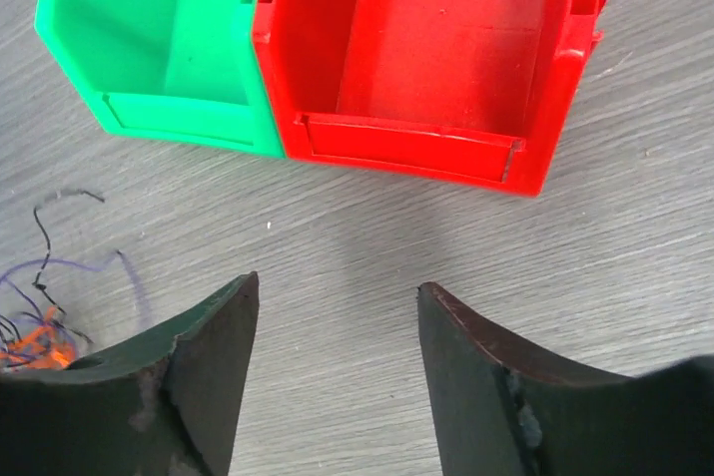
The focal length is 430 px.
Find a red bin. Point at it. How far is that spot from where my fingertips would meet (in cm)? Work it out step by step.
Where the fingertips would meet: pixel (336, 290), depth: about 14.9 cm
Red bin: pixel (420, 87), depth: about 22.5 cm
Forward = object depth - fingertip depth = 22.5 - 14.9 = 7.6 cm
Right of the fingertips: about 4.3 cm
Down from the fingertips: about -9.7 cm
Total distance = sqrt(forward^2 + right^2 + down^2) = sqrt(7.6^2 + 4.3^2 + (-9.7)^2) = 13.1 cm
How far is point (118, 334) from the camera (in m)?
0.290
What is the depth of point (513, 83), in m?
0.211
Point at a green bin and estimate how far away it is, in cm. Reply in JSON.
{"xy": [156, 57], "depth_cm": 26.5}
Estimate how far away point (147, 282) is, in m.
0.283
